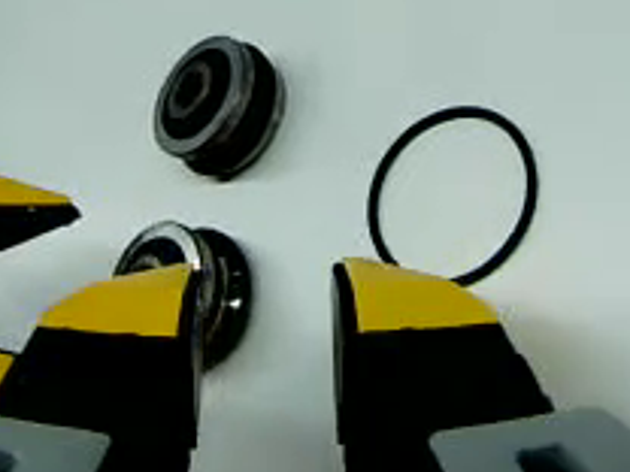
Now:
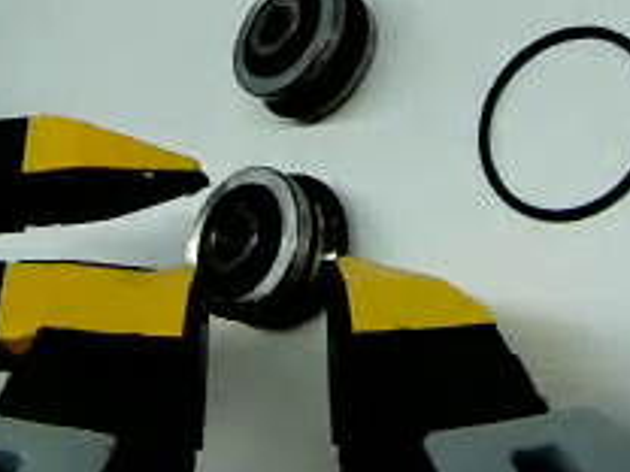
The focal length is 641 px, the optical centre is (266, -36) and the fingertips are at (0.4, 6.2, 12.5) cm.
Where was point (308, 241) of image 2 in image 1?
[212, 292]
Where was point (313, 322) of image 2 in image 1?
[219, 364]
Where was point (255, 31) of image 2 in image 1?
[172, 95]
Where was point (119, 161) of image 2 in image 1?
[6, 199]
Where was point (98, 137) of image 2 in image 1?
out of view
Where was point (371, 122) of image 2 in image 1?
[275, 183]
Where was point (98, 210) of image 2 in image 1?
out of view
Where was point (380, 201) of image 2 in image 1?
[280, 256]
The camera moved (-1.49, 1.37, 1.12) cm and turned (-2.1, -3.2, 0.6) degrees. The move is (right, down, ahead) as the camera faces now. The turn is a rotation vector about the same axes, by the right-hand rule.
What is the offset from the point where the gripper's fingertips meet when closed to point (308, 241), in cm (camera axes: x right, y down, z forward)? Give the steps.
Match in image 1: (212, 292)
Lens distortion: too large to triangulate
Depth ≈ 13.9 cm
Right of the camera ≈ 1.0 cm
Down from the camera ≈ 6.5 cm
From the fingertips = (right, down, depth) - fingertips = (1.0, 6.5, 13.9) - (0.4, 6.2, 12.5) = (0.6, 0.3, 1.4) cm
Would the fingertips close on that exact spot? maybe
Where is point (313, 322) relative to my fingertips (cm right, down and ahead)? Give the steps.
Match in image 1: (219, 364)
Lens distortion: too large to triangulate
Depth ≈ 14.2 cm
Right of the camera ≈ 1.2 cm
Down from the camera ≈ 8.9 cm
From the fingertips = (right, down, depth) - fingertips = (1.2, 8.9, 14.2) - (0.4, 6.2, 12.5) = (0.8, 2.7, 1.7) cm
Would the fingertips close on that exact spot? no
